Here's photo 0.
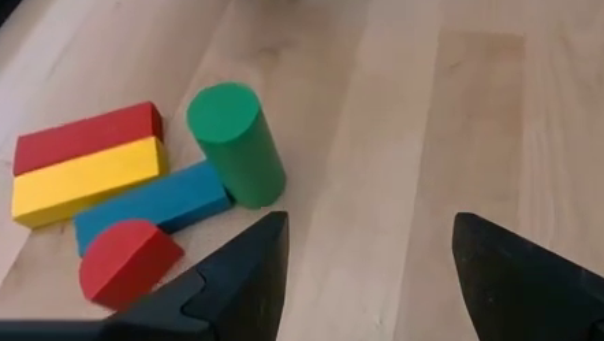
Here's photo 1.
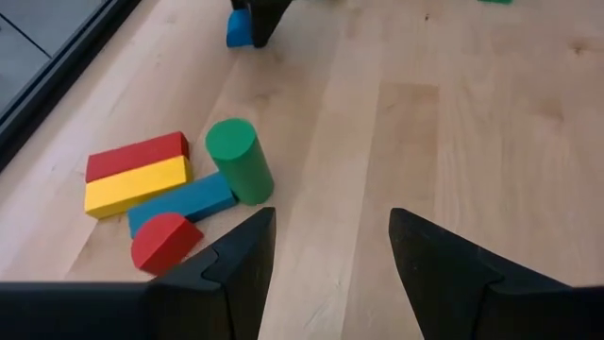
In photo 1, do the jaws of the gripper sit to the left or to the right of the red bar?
right
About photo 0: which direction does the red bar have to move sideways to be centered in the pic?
right
